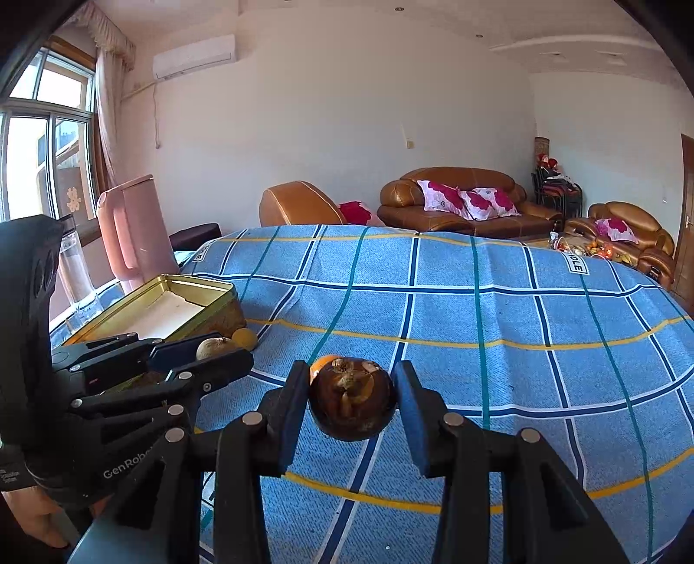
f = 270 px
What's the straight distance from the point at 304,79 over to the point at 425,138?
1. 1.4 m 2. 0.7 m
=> 1
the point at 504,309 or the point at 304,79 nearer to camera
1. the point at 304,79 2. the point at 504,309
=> 2
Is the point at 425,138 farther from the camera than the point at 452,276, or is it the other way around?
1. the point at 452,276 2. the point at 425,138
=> 2
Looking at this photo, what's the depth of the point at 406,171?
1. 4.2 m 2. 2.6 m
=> 2
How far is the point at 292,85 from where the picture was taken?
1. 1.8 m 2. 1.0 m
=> 1
